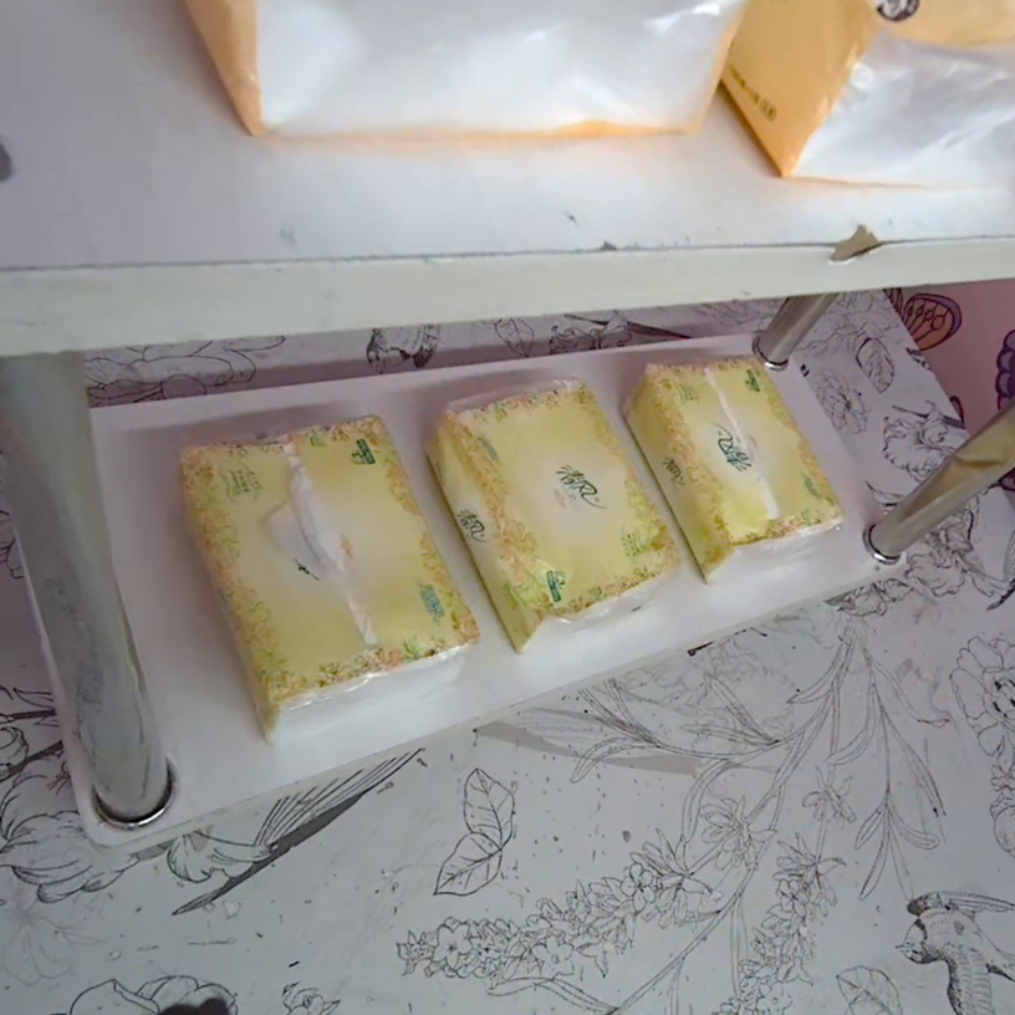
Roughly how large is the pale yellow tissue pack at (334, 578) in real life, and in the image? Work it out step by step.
Real span ~ 11.9 cm
Edge pixels: (285, 433), (370, 681)
Apparent span = sqrt((370 - 285)**2 + (681 - 433)**2) = 262 px
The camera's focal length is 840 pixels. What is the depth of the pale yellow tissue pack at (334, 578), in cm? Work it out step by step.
Depth = focal length * real span / apparent span = 840 * 11.9 / 262 = 38.2 cm
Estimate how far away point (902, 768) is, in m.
0.57
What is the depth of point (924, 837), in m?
0.55
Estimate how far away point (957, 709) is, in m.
0.61
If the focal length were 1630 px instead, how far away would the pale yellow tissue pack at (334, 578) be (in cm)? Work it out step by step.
Depth = focal length * real span / apparent span = 1630 * 11.9 / 262 = 74.0 cm
